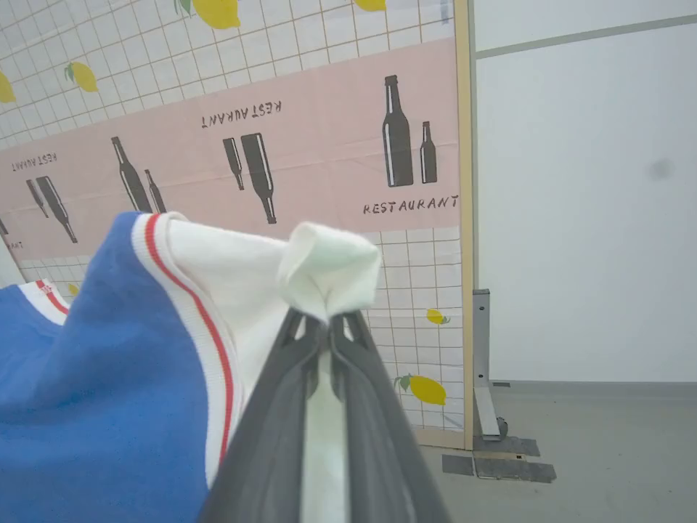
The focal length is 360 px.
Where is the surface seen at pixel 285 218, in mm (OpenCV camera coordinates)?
(-129, -90, 735)

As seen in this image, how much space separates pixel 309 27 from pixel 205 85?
8.71 inches

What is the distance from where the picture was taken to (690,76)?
66.2 centimetres

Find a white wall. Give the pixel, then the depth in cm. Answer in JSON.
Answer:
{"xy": [624, 203], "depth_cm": 77.5}

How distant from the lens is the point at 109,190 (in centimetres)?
77.3

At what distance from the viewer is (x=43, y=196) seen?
81.1 cm

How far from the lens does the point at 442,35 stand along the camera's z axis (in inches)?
22.65

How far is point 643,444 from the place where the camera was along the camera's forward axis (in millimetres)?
871

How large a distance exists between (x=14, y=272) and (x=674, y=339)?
175.2 cm

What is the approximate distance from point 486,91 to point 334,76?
31.4 centimetres

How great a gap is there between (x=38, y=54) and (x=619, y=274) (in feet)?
4.39

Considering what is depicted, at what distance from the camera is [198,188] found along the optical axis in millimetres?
736

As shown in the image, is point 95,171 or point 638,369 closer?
point 95,171

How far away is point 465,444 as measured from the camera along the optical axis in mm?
908

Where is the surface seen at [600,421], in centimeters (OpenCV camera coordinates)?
(63.1, 40.1, 94.3)

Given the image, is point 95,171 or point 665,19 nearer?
point 665,19

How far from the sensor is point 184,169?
0.72 meters

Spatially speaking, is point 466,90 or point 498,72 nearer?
point 466,90
